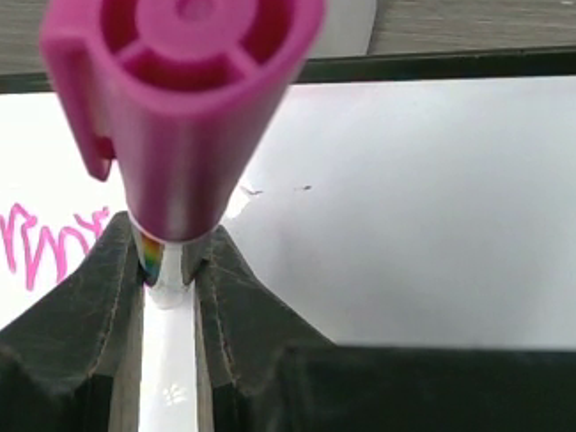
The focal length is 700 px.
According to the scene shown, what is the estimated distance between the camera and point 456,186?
0.511 ft

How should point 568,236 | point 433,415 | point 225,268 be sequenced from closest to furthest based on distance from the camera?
point 433,415 → point 225,268 → point 568,236

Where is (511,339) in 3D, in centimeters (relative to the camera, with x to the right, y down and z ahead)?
(4.7, 2.6, 15.8)

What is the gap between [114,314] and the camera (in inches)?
3.54

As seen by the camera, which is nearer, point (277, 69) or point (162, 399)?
point (277, 69)

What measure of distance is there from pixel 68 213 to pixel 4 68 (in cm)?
25.4

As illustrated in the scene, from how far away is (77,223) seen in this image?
0.653 ft

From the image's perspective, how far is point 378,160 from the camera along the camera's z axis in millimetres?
161

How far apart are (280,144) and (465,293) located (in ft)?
0.17

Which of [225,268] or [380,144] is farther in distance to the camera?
[380,144]

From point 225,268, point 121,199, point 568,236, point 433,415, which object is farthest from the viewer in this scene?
point 121,199

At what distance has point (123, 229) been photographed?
0.429 feet

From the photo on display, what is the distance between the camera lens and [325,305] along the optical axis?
17.4cm

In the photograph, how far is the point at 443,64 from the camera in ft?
0.49

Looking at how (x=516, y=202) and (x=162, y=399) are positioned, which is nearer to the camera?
(x=516, y=202)

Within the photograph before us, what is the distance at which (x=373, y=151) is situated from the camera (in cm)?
16.1

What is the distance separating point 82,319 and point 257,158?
92 millimetres

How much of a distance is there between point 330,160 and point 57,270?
3.72 inches

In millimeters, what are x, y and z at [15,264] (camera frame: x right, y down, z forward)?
(-87, 16, 214)

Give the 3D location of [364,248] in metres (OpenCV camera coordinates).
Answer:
(0.017, 0.007, 0.168)

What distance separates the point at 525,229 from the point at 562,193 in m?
0.01

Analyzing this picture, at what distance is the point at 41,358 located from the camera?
0.07 meters
